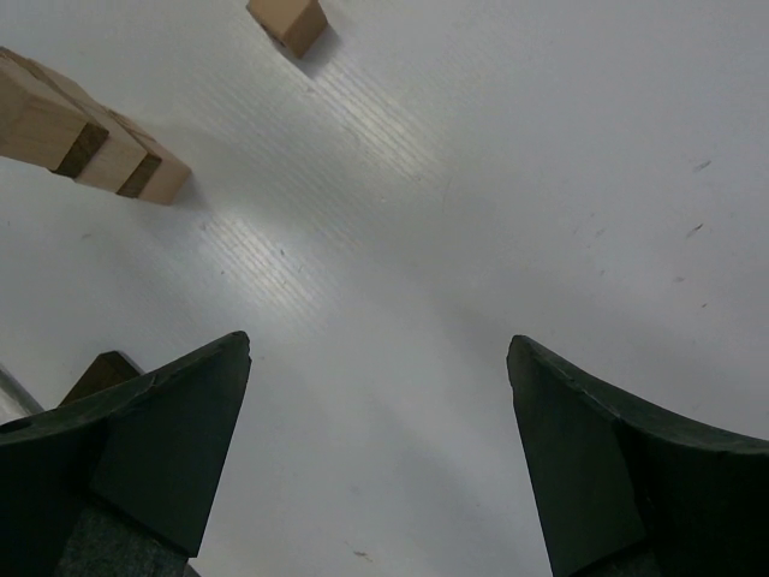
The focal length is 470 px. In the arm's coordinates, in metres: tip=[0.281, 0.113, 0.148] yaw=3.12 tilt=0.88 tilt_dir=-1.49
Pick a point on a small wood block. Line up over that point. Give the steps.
Small wood block: pixel (46, 132)
Going straight down, the gripper lands at: (416, 315)
Gap right in the picture ≈ -0.149 m
Gap up in the picture ≈ 0.084 m
Picture right, in the arm's axes = (cos(yaw), sin(yaw)) = (cos(3.12), sin(3.12)) = (-1.000, 0.022)
Picture up, in the arm's axes = (-sin(yaw), cos(yaw)) = (-0.022, -1.000)
Move = gap right · picture right + gap up · picture up = -0.149 · (-1.000, 0.022) + 0.084 · (-0.022, -1.000) = (0.147, -0.087) m
Target = tip + move = (0.281, 0.113) + (0.147, -0.087) = (0.428, 0.026) m
Length of the move = √(0.147² + (-0.087)²) = 0.171 m
Lined up already (within 0.02 m)? 0.171 ≥ 0.02, so no
